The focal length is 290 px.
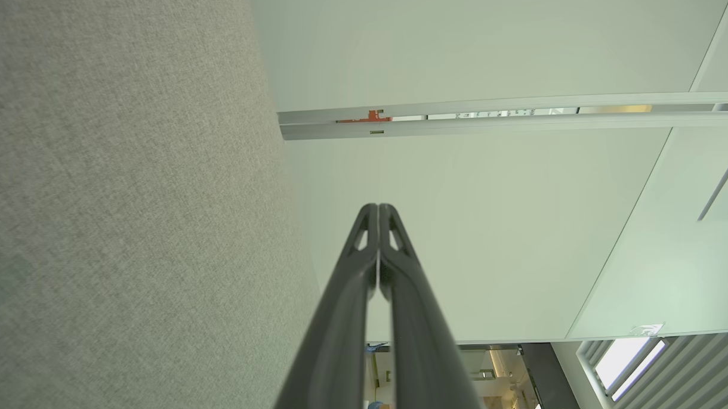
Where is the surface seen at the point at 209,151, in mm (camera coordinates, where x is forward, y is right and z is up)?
(235, -126, 44)

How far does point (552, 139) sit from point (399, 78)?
0.437 m

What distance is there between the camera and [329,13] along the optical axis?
0.594 m

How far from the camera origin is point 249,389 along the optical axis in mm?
285

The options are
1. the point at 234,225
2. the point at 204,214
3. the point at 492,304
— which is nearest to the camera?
the point at 204,214

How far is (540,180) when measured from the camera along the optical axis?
80.3 centimetres

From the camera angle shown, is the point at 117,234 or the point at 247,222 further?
the point at 247,222

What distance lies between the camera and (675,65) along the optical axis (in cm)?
59.9

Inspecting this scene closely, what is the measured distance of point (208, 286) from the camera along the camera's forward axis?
230 millimetres

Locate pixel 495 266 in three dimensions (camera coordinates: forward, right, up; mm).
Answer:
(1003, 463, -215)

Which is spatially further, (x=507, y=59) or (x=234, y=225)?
(x=507, y=59)

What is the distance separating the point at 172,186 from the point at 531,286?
3.879 ft

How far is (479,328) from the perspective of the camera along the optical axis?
47.62 inches

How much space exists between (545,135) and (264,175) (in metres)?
0.721

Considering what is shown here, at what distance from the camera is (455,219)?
89.3 cm

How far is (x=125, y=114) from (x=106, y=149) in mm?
24

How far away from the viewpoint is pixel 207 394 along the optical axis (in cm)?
22.6

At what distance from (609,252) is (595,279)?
139 millimetres

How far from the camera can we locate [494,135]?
73.3 centimetres

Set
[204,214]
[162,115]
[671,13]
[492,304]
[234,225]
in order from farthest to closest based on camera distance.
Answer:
[492,304], [671,13], [234,225], [204,214], [162,115]

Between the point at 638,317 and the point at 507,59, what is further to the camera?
the point at 638,317

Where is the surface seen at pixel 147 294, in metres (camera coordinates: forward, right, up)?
(0.175, -0.131, -0.054)

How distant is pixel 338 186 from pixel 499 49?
20.57 inches
